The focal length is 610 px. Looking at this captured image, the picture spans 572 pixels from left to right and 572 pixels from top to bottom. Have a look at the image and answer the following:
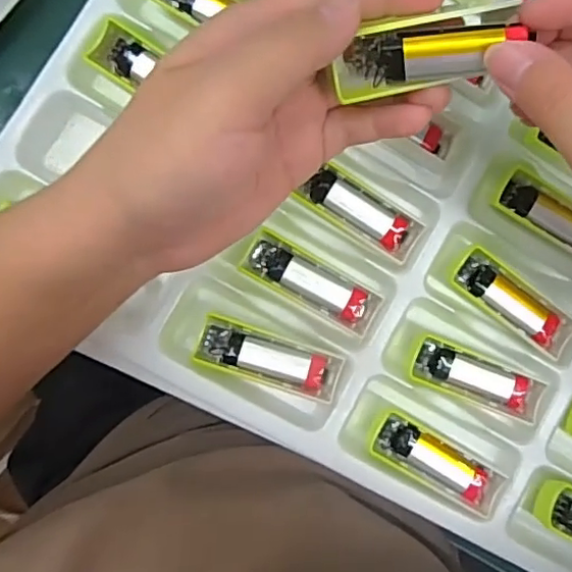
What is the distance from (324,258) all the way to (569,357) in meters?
0.154

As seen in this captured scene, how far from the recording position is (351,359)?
1.109 ft

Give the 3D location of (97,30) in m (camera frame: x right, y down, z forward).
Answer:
(-0.097, -0.138, 0.329)

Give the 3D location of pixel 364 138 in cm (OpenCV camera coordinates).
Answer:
(3.6, -6.5, 25.5)

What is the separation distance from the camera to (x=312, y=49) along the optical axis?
20.1 centimetres

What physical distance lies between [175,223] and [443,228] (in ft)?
0.574

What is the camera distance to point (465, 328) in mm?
353

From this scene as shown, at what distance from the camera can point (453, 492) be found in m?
0.343

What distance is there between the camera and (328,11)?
0.204 metres

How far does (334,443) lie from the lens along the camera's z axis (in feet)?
1.124

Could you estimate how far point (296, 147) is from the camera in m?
0.249

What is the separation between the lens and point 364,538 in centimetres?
35.6

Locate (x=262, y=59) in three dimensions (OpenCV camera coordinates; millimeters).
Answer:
(-6, -75, 197)

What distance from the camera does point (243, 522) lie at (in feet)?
1.076
